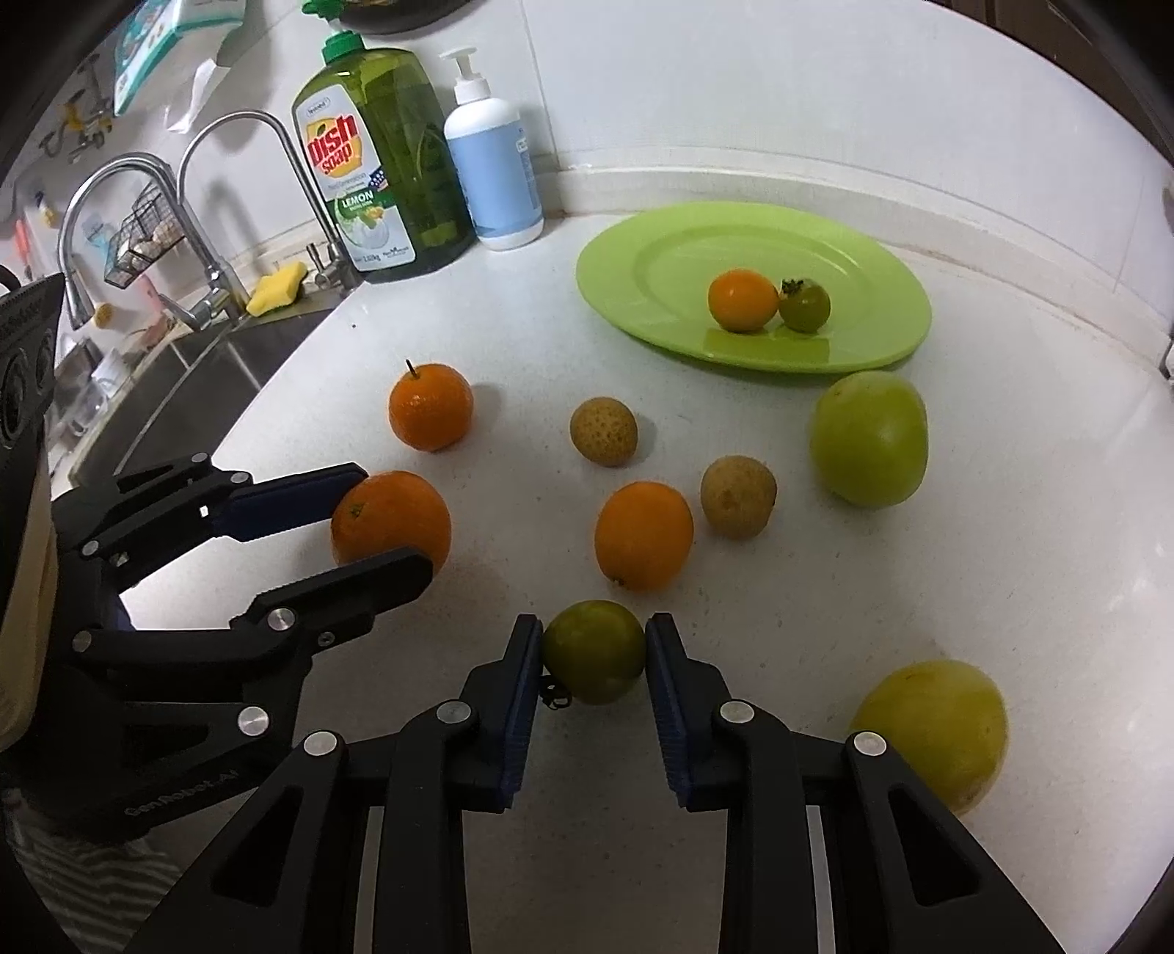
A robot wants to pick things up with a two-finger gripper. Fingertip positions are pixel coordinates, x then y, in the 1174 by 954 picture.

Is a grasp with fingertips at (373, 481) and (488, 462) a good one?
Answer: No

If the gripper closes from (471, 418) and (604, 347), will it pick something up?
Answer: No

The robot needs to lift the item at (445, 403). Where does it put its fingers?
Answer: [[387, 473], [479, 375]]

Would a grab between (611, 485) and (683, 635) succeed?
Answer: Yes

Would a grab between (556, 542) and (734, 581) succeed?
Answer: Yes

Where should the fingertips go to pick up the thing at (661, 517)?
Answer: [[589, 480], [718, 633]]

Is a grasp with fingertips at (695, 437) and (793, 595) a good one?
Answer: Yes

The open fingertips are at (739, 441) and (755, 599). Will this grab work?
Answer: Yes

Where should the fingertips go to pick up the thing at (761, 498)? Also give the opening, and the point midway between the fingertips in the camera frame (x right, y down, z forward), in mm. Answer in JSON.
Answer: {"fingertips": [[699, 461], [777, 567]], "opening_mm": 52, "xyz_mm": [51, 2, 156]}

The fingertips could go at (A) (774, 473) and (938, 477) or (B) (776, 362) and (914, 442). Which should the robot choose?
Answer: A

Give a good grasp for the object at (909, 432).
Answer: [[781, 420], [937, 505]]

